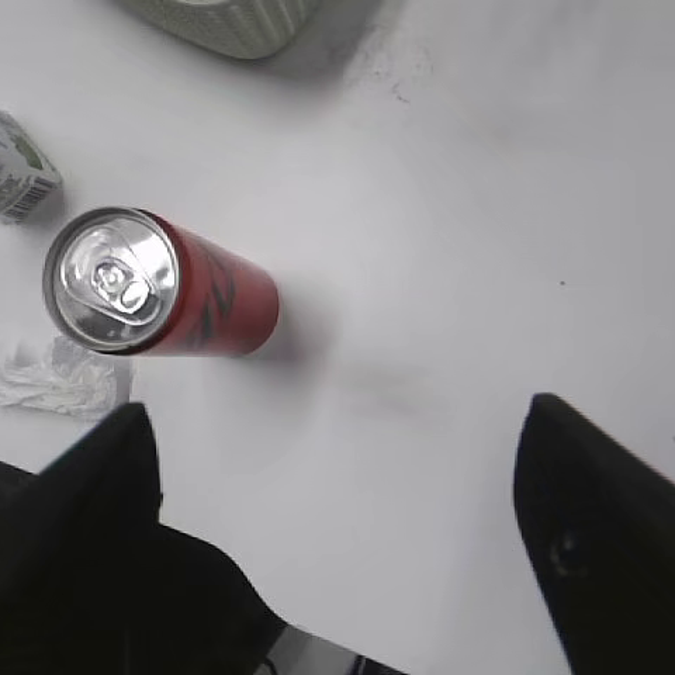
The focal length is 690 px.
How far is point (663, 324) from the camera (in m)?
0.355
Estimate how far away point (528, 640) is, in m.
0.355
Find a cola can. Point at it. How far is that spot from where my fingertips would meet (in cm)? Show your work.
Where the fingertips would meet: at (339, 456), depth: about 12.1 cm
Cola can: at (135, 284), depth: about 25.3 cm
Ahead = object depth - fingertip depth = 25.3 - 12.1 = 13.2 cm
Right of the fingertips: about -7.6 cm
Down from the fingertips: about -3.5 cm
Total distance = sqrt(ahead^2 + right^2 + down^2) = sqrt(13.2^2 + (-7.6)^2 + (-3.5)^2) = 15.6 cm
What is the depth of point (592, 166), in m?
0.367
